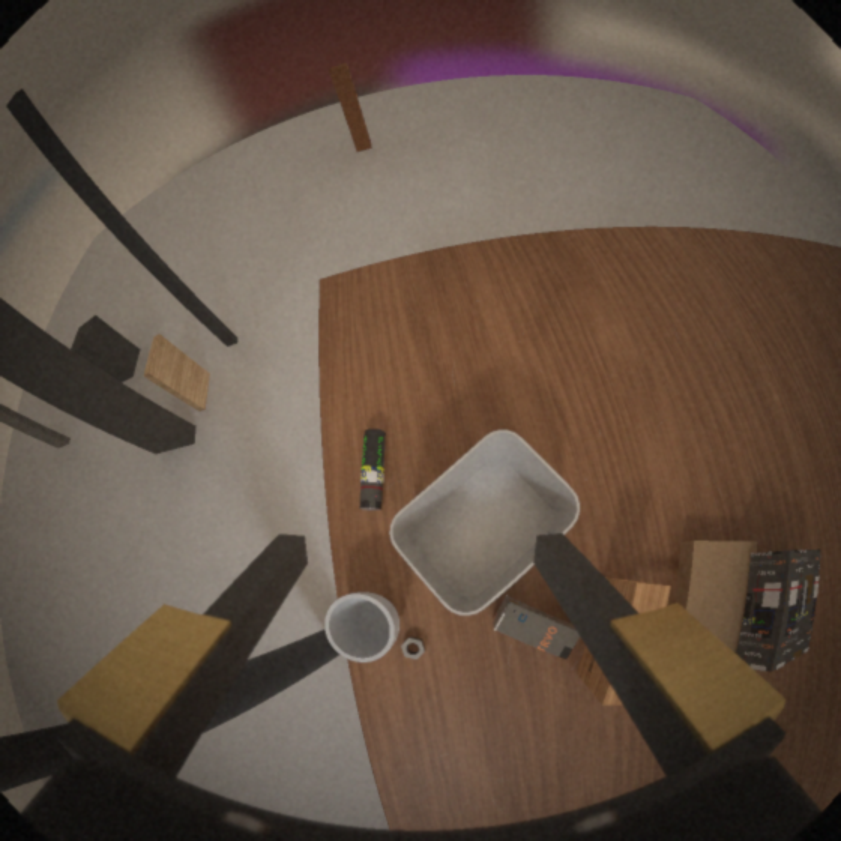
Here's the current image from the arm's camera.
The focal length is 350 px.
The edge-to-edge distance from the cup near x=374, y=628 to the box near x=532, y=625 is 6.6 cm.
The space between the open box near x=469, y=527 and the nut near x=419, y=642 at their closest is 4.5 cm.
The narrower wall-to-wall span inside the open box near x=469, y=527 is 7.3 cm.
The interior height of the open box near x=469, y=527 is 6.9 cm.
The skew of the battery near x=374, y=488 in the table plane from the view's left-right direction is 89 degrees.
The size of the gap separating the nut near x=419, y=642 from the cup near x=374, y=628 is 0.9 cm.
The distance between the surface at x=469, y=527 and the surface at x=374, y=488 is 7.9 cm.
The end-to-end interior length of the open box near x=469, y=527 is 9.8 cm.
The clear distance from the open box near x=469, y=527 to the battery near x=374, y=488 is 2.8 cm.
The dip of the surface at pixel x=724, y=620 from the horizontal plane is 0 degrees.
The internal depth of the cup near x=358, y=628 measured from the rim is 4.0 cm.
